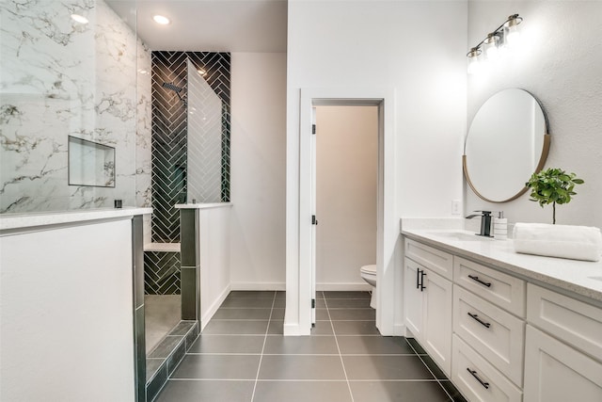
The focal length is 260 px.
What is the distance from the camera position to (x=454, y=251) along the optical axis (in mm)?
1483

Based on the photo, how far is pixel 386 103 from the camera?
7.13 feet

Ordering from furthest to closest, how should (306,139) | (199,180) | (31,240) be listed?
1. (199,180)
2. (306,139)
3. (31,240)

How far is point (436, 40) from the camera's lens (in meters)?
2.20

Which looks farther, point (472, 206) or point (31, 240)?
point (472, 206)

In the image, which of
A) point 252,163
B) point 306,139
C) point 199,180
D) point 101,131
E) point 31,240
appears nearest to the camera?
point 31,240

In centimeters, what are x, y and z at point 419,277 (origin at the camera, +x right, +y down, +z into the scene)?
(86, 55, 191)

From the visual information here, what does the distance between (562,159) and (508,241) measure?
54 cm

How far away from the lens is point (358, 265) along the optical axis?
317cm

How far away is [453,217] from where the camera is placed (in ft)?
7.28

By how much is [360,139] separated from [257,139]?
1.25 metres

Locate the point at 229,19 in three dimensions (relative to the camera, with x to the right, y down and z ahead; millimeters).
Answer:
(-703, -1774, 2564)

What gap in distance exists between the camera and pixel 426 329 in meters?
1.79

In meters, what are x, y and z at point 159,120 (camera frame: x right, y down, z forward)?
(-1.67, -0.95, 3.10)

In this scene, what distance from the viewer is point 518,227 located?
1.28 meters

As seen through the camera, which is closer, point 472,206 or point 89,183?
point 89,183

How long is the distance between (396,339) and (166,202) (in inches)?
109

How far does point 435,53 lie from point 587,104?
119cm

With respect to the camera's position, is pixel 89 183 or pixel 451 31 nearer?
pixel 89 183

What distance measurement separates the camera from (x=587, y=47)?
135cm

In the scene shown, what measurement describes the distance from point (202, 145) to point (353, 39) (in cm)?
173

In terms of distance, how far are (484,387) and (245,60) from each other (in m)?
3.53

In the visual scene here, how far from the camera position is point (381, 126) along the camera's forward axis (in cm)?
223
